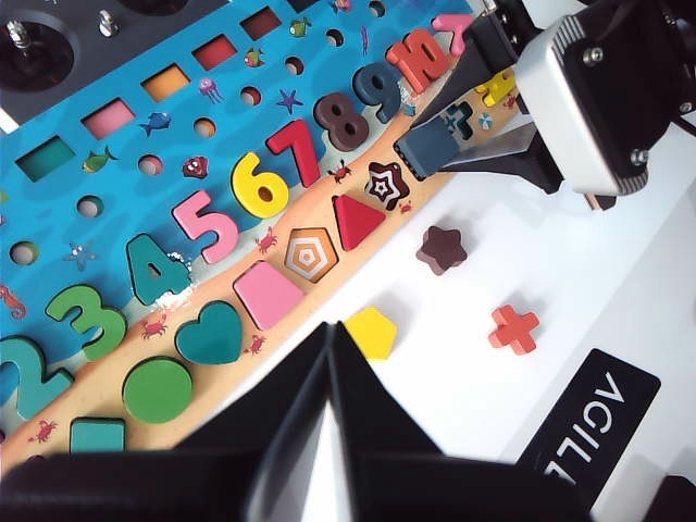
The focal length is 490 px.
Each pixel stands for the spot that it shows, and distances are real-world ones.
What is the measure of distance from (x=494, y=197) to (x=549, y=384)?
0.142 m

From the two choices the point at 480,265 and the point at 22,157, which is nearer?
the point at 22,157

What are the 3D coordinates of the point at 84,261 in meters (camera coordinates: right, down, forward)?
(-0.145, 0.000, 0.264)

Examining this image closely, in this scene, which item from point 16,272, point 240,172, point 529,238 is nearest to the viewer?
point 16,272

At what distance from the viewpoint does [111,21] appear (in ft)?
0.950

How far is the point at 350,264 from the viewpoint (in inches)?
12.69

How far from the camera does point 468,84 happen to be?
0.288m

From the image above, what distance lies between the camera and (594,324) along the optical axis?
1.242 feet

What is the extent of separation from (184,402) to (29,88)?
19.7cm

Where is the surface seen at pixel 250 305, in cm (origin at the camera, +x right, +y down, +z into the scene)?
(-6.3, 2.5, 28.9)

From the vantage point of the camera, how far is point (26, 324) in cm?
25.0

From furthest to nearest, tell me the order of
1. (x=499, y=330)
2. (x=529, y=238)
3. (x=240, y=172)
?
(x=529, y=238)
(x=499, y=330)
(x=240, y=172)

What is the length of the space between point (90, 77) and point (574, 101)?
0.263 meters

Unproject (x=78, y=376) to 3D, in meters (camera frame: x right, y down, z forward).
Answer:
(-0.144, 0.059, 0.256)

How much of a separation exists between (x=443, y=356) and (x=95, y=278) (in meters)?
0.215

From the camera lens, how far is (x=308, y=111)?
323 millimetres

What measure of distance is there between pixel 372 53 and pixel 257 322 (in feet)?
0.665

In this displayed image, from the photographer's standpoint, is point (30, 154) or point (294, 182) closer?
point (30, 154)

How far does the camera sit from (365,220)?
323 millimetres

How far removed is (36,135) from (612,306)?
0.404 meters

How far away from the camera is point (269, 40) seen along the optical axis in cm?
31.9

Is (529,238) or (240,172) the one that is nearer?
(240,172)

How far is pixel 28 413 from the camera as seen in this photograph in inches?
9.53
